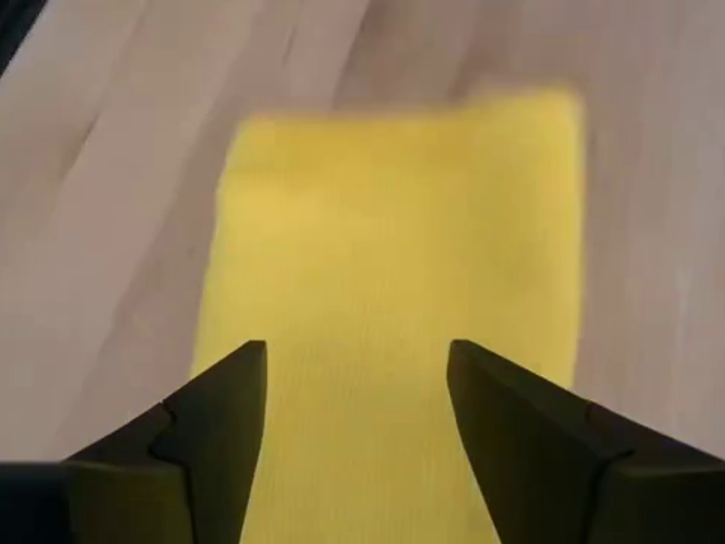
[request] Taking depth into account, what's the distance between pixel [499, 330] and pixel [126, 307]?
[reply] 12.6 cm or so.
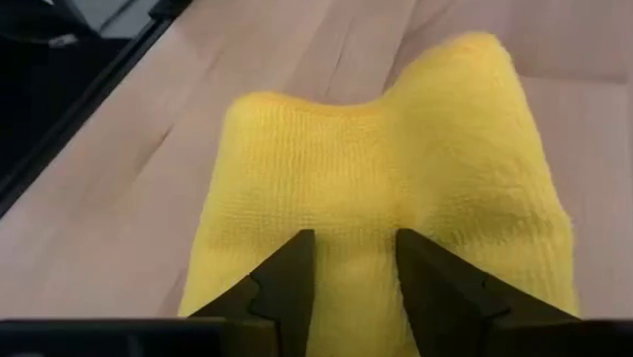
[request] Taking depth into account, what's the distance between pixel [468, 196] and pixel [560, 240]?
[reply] 2.6 cm or so.
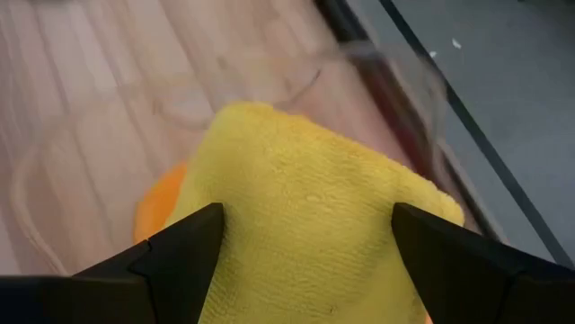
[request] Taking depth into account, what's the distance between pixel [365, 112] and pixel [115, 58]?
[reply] 20.6 cm or so.
